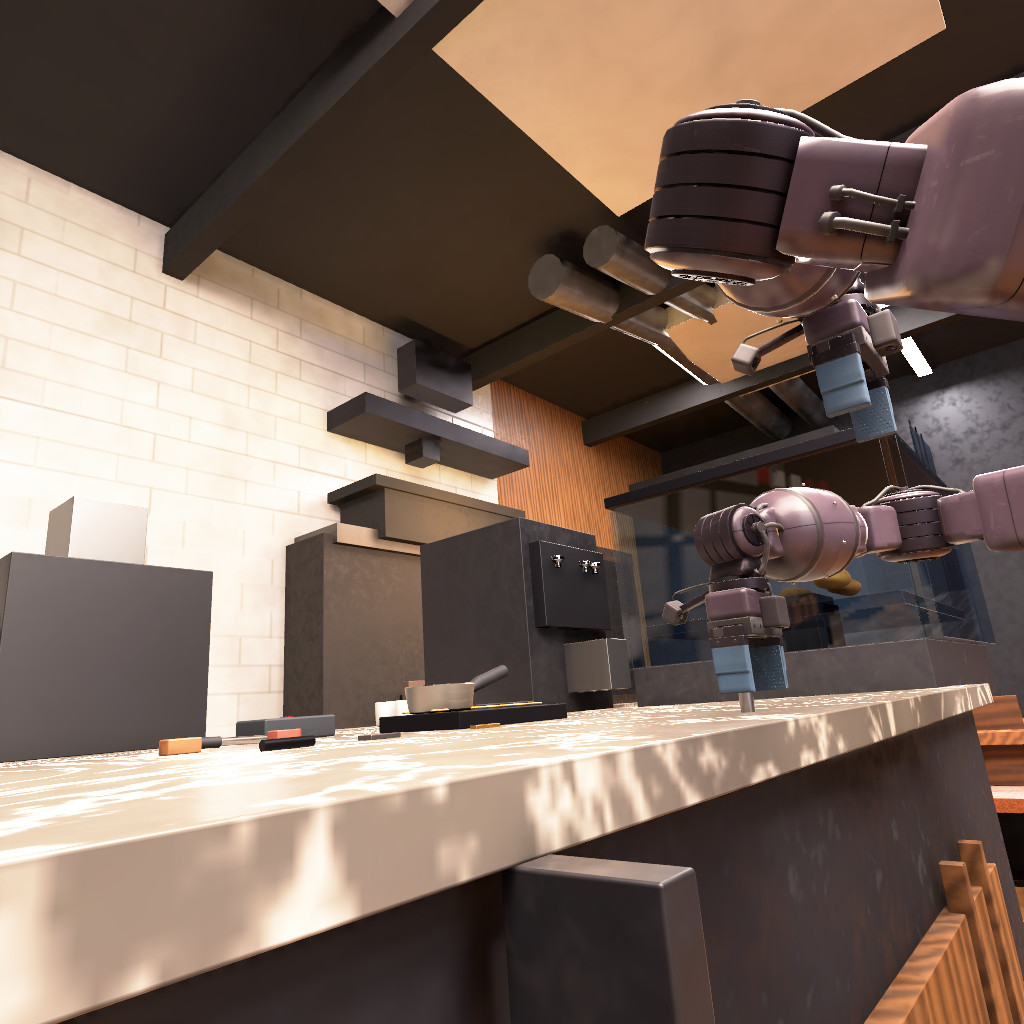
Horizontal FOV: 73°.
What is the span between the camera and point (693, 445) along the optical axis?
696.3 cm

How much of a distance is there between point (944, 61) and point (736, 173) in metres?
3.373

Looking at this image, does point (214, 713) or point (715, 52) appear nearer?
point (715, 52)

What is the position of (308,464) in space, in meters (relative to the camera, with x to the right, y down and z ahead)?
(-1.111, -0.259, 3.767)

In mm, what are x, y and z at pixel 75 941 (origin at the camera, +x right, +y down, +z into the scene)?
(-110, 108, 174)

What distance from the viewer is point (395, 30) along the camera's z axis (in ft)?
7.599

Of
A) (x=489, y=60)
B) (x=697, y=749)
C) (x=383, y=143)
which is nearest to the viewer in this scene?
(x=697, y=749)

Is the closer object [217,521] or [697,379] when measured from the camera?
[217,521]

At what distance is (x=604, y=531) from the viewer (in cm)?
597.7

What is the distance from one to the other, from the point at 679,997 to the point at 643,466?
22.078ft

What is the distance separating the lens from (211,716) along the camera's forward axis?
3057 millimetres

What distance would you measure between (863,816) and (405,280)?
3.791 metres

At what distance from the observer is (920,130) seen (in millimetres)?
411

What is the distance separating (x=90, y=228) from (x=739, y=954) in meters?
3.738

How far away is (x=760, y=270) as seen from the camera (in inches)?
17.30

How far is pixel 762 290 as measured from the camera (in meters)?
0.600

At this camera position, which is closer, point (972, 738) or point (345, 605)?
point (972, 738)

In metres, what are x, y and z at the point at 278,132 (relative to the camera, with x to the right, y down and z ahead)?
(-0.938, -1.525, 2.774)

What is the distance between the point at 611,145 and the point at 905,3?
3.626 feet

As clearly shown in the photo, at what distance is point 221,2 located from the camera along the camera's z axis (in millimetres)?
2401

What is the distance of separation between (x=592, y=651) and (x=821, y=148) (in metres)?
1.542

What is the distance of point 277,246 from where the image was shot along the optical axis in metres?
3.649

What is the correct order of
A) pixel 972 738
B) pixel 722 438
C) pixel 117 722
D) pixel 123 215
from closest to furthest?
pixel 117 722
pixel 972 738
pixel 123 215
pixel 722 438
